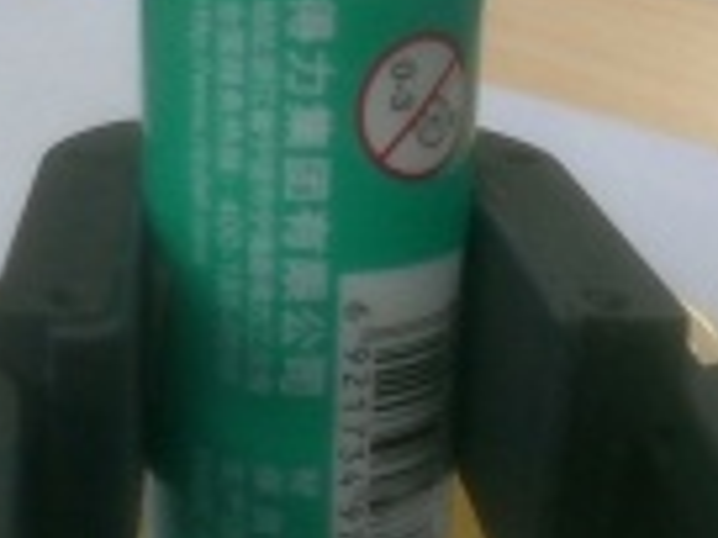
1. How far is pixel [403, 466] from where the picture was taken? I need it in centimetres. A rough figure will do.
9 cm
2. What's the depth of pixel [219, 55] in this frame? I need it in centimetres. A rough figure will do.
8 cm
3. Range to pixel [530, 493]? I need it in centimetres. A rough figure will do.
8 cm
